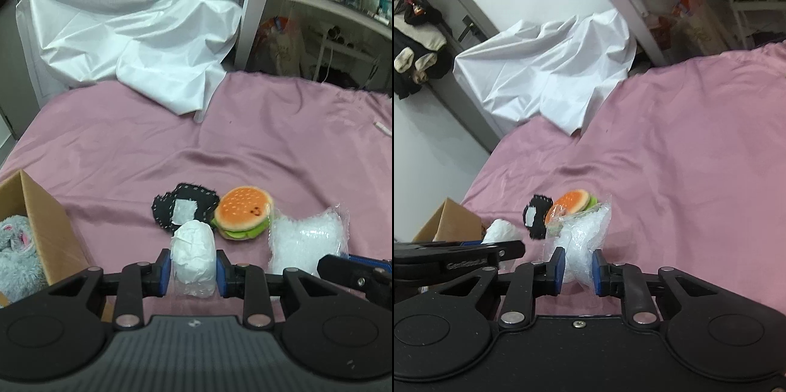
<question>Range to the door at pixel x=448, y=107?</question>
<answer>1291 mm</answer>
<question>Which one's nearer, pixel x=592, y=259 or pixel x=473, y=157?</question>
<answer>pixel x=592, y=259</answer>
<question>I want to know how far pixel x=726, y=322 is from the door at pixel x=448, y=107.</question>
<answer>1762 mm</answer>
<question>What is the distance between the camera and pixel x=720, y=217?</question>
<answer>165 mm</answer>
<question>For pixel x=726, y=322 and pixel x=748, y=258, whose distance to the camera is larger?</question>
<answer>pixel x=748, y=258</answer>
